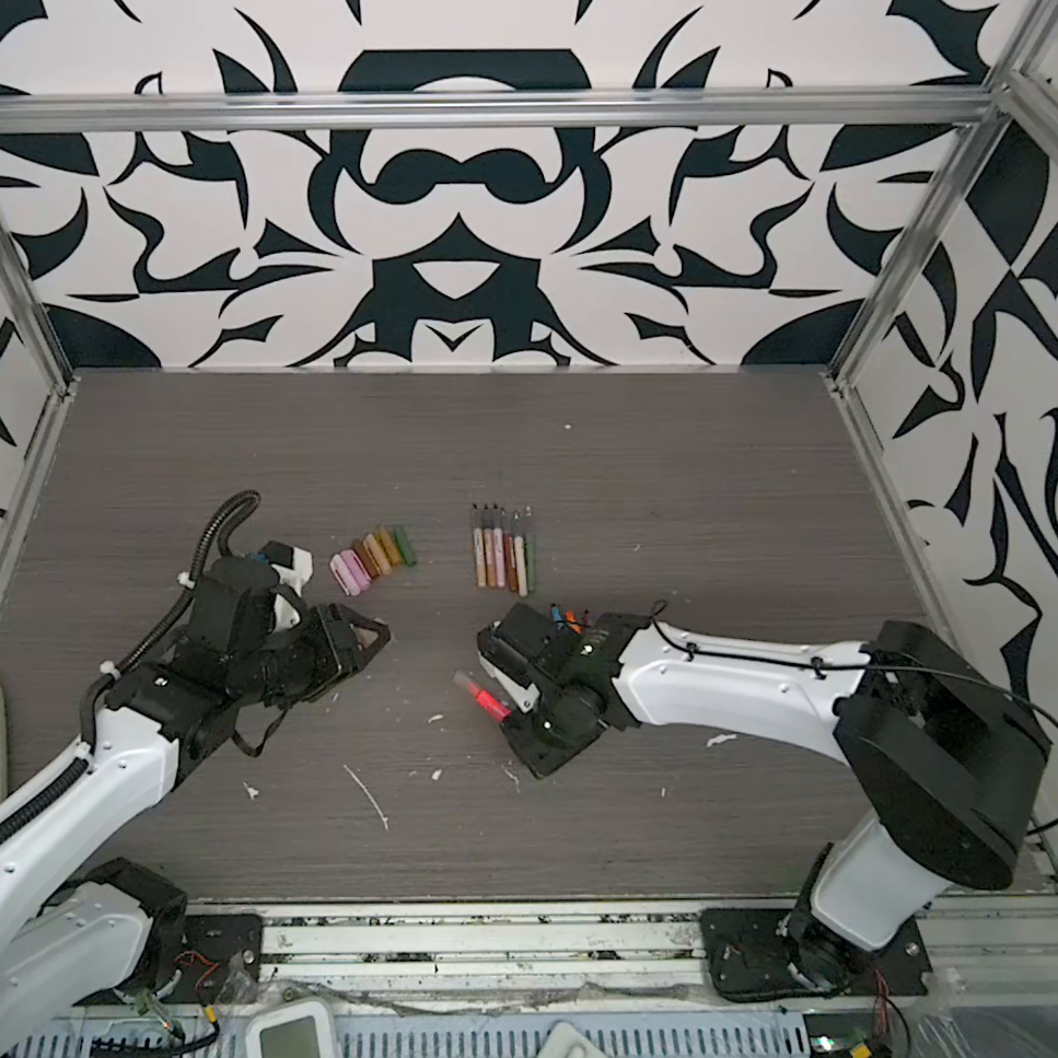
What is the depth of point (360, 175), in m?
1.038
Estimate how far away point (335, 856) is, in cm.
81.3
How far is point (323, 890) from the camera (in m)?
0.794
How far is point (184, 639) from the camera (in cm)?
65.0
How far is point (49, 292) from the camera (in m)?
1.161
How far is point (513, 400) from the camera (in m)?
1.255
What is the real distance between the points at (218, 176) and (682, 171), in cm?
57.8
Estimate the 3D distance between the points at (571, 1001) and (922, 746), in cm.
44.5
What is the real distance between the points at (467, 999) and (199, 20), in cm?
99.7
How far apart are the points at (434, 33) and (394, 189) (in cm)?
19.9
